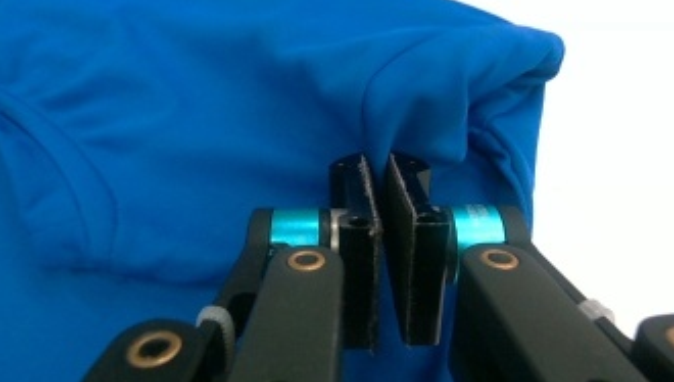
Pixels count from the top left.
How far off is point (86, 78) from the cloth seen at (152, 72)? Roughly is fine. About 0.02 m.
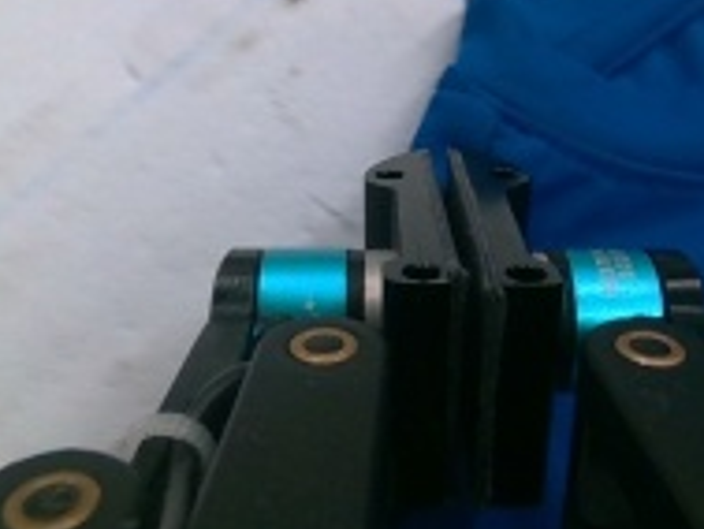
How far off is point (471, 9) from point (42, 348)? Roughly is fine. About 0.08 m.
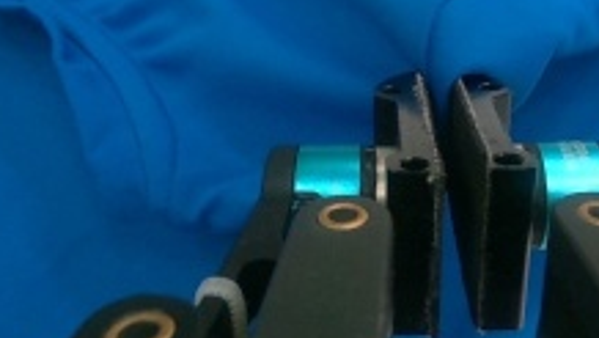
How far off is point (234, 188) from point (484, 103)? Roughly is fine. About 0.09 m.
